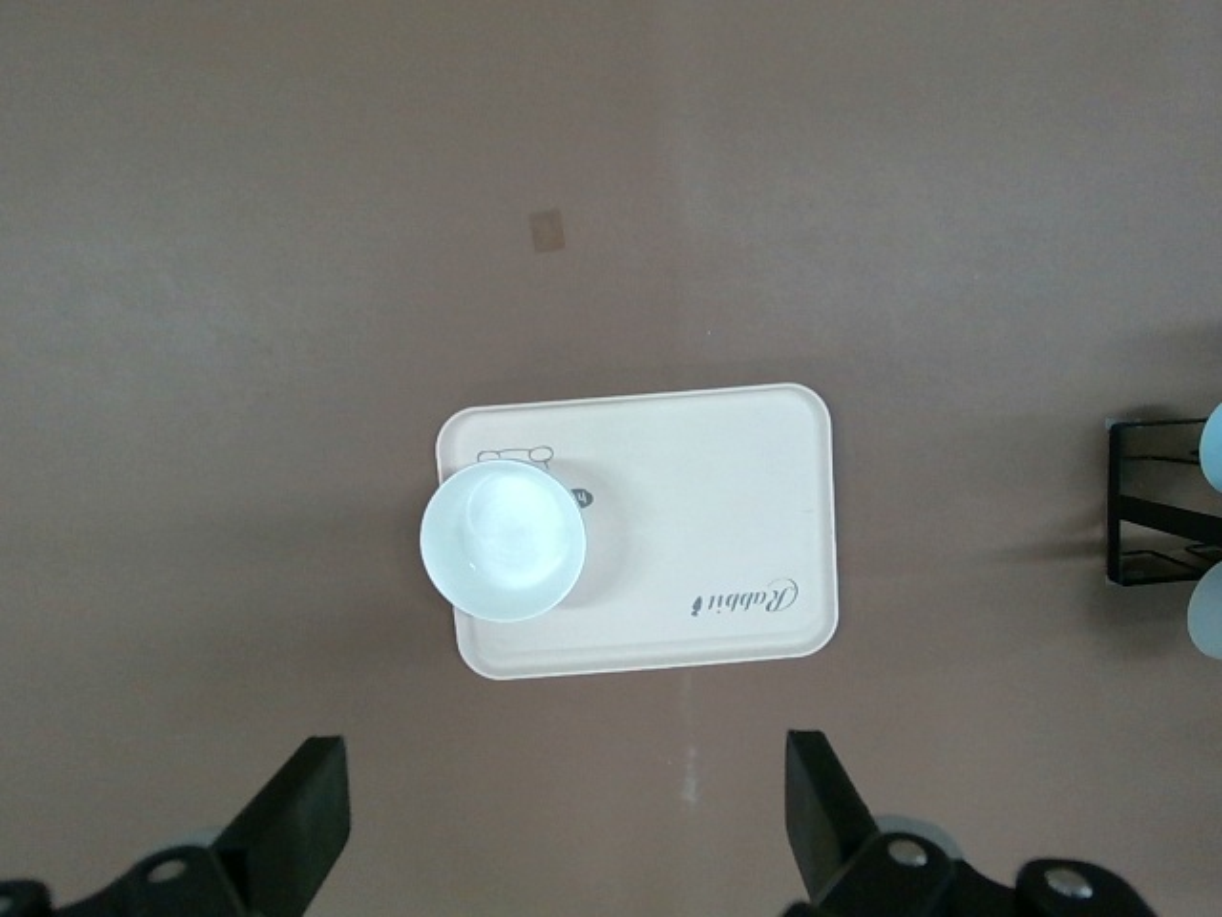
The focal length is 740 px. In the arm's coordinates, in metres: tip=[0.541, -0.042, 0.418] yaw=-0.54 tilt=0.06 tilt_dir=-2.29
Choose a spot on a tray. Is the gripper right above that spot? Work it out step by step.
Tray: at (726, 518)
Spot straight below the gripper: (610, 467)
Error right in the image ≈ 0.091 m
Error up in the image ≈ -0.042 m
Image right, in the arm's axes = (cos(yaw), sin(yaw)) = (cos(-0.54), sin(-0.54)) = (0.858, -0.514)
Image up, in the arm's axes = (-sin(yaw), cos(yaw)) = (0.514, 0.858)
Move = error right × image right + error up × image up = 0.091 × (0.858, -0.514) + (-0.042) × (0.514, 0.858) = (0.056, -0.083) m
New position = tip + move = (0.541, -0.042) + (0.056, -0.083) = (0.597, -0.125) m
Distance to move = √(0.056² + (-0.083)²) = 0.100 m
Lined up (within 0.02 m)? 0.100 ≥ 0.02, so no
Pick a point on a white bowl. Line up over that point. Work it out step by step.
White bowl: at (501, 545)
Spot straight below the gripper: (610, 467)
Error right in the image ≈ -0.085 m
Error up in the image ≈ -0.058 m
Image right, in the arm's axes = (cos(yaw), sin(yaw)) = (cos(-0.54), sin(-0.54)) = (0.858, -0.514)
Image up, in the arm's axes = (-sin(yaw), cos(yaw)) = (0.514, 0.858)
Move = error right × image right + error up × image up = -0.085 × (0.858, -0.514) + (-0.058) × (0.514, 0.858) = (-0.103, -0.006) m
New position = tip + move = (0.541, -0.042) + (-0.103, -0.006) = (0.438, -0.048) m
Distance to move = √((-0.103)² + (-0.006)²) = 0.103 m
Lined up before the move (within 0.02 m)? 0.103 ≥ 0.02, so no
